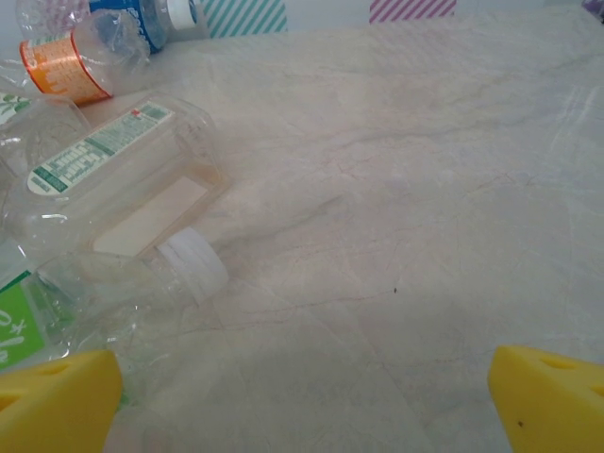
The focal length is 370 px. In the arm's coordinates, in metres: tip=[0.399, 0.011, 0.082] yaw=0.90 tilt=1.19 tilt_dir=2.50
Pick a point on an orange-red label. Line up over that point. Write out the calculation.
Orange-red label: pixel (53, 61)
Where the gripper would land: (319, 435)
Offset right in the image ≈ -0.191 m
Offset up in the image ≈ 0.249 m
Image right, in the arm's axes = (cos(yaw), sin(yaw)) = (cos(0.90), sin(0.90)) = (0.622, 0.783)
Image up, in the arm's axes = (-sin(yaw), cos(yaw)) = (-0.783, 0.622)
Move = offset right * image right + offset up * image up = -0.191 * (0.622, 0.783) + 0.249 * (-0.783, 0.622) = (-0.314, 0.005) m
New position = tip + move = (0.399, 0.011) + (-0.314, 0.005) = (0.085, 0.016) m
Distance to move = sqrt((-0.314)^2 + 0.005^2) = 0.314 m
Lined up to begin with (within 0.02 m)? 0.314 >= 0.02, so no
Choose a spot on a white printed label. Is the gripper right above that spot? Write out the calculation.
White printed label: pixel (61, 172)
Where the gripper would land: (319, 435)
Offset right in the image ≈ -0.115 m
Offset up in the image ≈ 0.101 m
Image right, in the arm's axes = (cos(yaw), sin(yaw)) = (cos(0.90), sin(0.90)) = (0.622, 0.783)
Image up, in the arm's axes = (-sin(yaw), cos(yaw)) = (-0.783, 0.622)
Move = offset right * image right + offset up * image up = -0.115 * (0.622, 0.783) + 0.101 * (-0.783, 0.622) = (-0.151, -0.027) m
New position = tip + move = (0.399, 0.011) + (-0.151, -0.027) = (0.248, -0.016) m
Distance to move = sqrt((-0.151)^2 + (-0.027)^2) = 0.153 m
Lined up (within 0.02 m)? 0.153 >= 0.02, so no
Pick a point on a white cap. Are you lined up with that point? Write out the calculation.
White cap: pixel (192, 257)
Where the gripper would land: (319, 435)
Offset right in the image ≈ -0.050 m
Offset up in the image ≈ 0.061 m
Image right, in the arm's axes = (cos(yaw), sin(yaw)) = (cos(0.90), sin(0.90)) = (0.622, 0.783)
Image up, in the arm's axes = (-sin(yaw), cos(yaw)) = (-0.783, 0.622)
Move = offset right * image right + offset up * image up = -0.050 * (0.622, 0.783) + 0.061 * (-0.783, 0.622) = (-0.079, -0.001) m
New position = tip + move = (0.399, 0.011) + (-0.079, -0.001) = (0.320, 0.010) m
Distance to move = sqrt((-0.079)^2 + (-0.001)^2) = 0.079 m
Lined up (within 0.02 m)? 0.079 >= 0.02, so no
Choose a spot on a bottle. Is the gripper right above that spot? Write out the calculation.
Bottle: pixel (95, 61)
Where the gripper would land: (319, 435)
Offset right in the image ≈ -0.165 m
Offset up in the image ≈ 0.259 m
Image right, in the arm's axes = (cos(yaw), sin(yaw)) = (cos(0.90), sin(0.90)) = (0.622, 0.783)
Image up, in the arm's axes = (-sin(yaw), cos(yaw)) = (-0.783, 0.622)
Move = offset right * image right + offset up * image up = -0.165 * (0.622, 0.783) + 0.259 * (-0.783, 0.622) = (-0.305, 0.032) m
New position = tip + move = (0.399, 0.011) + (-0.305, 0.032) = (0.094, 0.043) m
Distance to move = sqrt((-0.305)^2 + 0.032^2) = 0.307 m
Lined up (within 0.02 m)? 0.307 >= 0.02, so no
